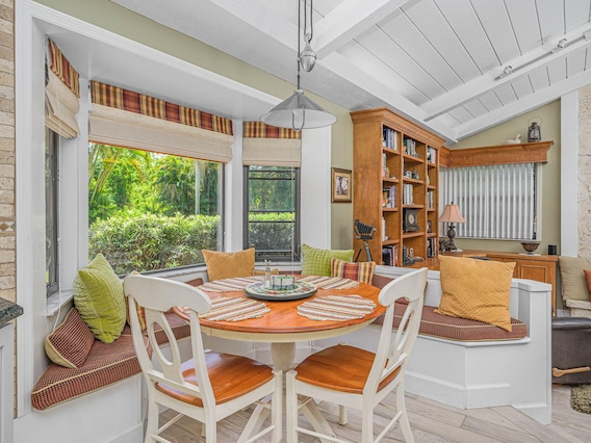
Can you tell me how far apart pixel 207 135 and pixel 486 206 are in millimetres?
4267

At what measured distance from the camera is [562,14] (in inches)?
126

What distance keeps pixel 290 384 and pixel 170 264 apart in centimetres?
185

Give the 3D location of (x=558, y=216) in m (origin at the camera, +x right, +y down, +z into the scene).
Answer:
(3.54, -0.06, 4.98)

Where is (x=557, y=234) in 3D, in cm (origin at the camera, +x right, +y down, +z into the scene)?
(353, 18, 499)

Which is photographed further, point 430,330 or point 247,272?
point 247,272

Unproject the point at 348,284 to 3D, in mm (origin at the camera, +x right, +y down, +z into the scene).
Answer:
(328, 392, 2344)

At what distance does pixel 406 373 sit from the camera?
2.62 metres

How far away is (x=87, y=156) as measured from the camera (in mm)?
2573

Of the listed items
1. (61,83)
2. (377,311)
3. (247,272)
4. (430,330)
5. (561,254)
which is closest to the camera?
(377,311)

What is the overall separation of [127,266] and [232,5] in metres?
1.99

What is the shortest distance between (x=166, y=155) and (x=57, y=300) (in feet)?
4.72

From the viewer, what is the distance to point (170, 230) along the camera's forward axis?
3.20 m

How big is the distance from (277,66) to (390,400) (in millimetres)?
2524

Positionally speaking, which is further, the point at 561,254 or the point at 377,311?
the point at 561,254

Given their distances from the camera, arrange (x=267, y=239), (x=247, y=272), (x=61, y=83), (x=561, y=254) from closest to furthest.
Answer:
(x=61, y=83)
(x=247, y=272)
(x=267, y=239)
(x=561, y=254)

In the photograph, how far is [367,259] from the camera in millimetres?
3458

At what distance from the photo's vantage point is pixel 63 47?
2067 mm

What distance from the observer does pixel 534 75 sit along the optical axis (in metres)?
4.44

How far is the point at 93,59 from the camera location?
2.24 meters

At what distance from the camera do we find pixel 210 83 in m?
2.62

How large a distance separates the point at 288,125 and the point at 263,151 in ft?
3.95

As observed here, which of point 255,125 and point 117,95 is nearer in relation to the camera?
point 117,95
